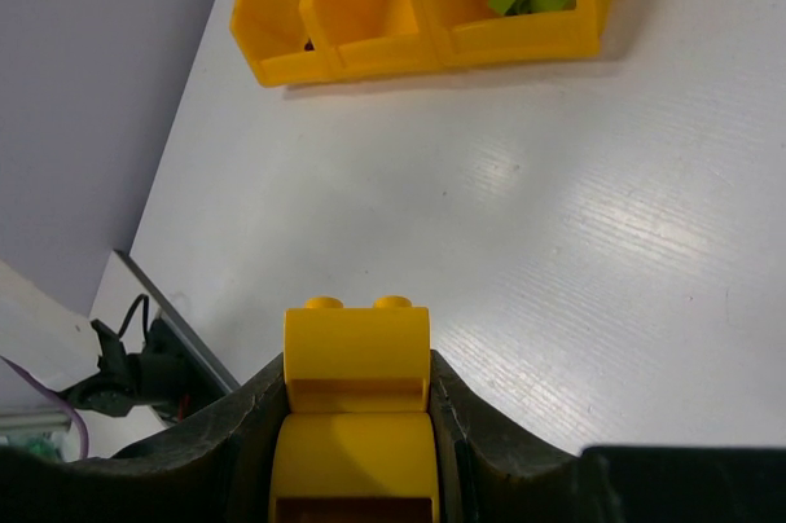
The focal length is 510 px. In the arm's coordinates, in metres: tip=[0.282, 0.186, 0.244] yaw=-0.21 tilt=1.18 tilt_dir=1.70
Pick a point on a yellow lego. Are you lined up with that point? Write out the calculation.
Yellow lego: at (352, 377)
Where the gripper would land if it went straight down: (604, 375)
Gap right in the image: about 0.025 m, ignoring height (the point only appears left of the landing spot because of the viewpoint)
Gap up in the image: about -0.007 m
Image right, in the arm's axes = (cos(yaw), sin(yaw)) = (cos(-0.21), sin(-0.21)) = (0.978, -0.208)
Image up, in the arm's axes = (-sin(yaw), cos(yaw)) = (0.208, 0.978)
Move = gap right * image right + gap up * image up = 0.025 * (0.978, -0.208) + (-0.007) * (0.208, 0.978) = (0.023, -0.012) m
Target = tip + move = (0.282, 0.186) + (0.023, -0.012) = (0.305, 0.174) m
Length of the move = sqrt(0.023^2 + (-0.012)^2) = 0.026 m
Lined up (within 0.02 m)? 0.026 >= 0.02, so no
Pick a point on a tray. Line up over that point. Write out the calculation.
Tray: at (347, 45)
Where the gripper would land if it went straight down: (604, 375)
Gap right in the image: about -0.175 m
Gap up in the image: about 0.284 m
Image right, in the arm's axes = (cos(yaw), sin(yaw)) = (cos(-0.21), sin(-0.21)) = (0.978, -0.208)
Image up, in the arm's axes = (-sin(yaw), cos(yaw)) = (0.208, 0.978)
Move = gap right * image right + gap up * image up = -0.175 * (0.978, -0.208) + 0.284 * (0.208, 0.978) = (-0.112, 0.314) m
Target = tip + move = (0.282, 0.186) + (-0.112, 0.314) = (0.170, 0.500) m
Length of the move = sqrt((-0.112)^2 + 0.314^2) = 0.333 m
Already lined up (within 0.02 m)? 0.333 >= 0.02, so no
